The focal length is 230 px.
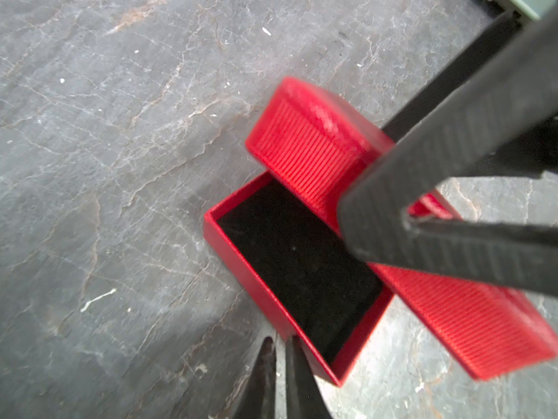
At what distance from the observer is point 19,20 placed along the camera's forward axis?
0.146m

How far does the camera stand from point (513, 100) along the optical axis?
0.114 feet

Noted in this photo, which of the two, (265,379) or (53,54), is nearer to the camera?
(265,379)

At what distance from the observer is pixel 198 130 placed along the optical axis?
150mm

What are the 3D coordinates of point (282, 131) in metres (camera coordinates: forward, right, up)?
(0.057, 0.001, 0.018)

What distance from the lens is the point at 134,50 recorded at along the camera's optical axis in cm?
15.8

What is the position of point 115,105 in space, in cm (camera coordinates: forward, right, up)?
(14.3, -9.9, 5.9)

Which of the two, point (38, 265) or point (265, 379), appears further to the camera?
point (38, 265)

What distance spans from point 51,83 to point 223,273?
14.5 centimetres

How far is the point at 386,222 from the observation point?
0.051 metres

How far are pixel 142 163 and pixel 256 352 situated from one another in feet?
0.380

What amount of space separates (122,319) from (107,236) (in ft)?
0.130

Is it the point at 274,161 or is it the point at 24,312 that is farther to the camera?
the point at 24,312

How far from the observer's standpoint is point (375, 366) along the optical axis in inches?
5.07

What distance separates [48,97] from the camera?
13.6cm

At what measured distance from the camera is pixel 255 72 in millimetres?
175

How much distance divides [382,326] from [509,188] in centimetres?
16.8

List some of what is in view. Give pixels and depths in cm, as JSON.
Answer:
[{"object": "open red box", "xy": [242, 263], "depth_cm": 11.0}]
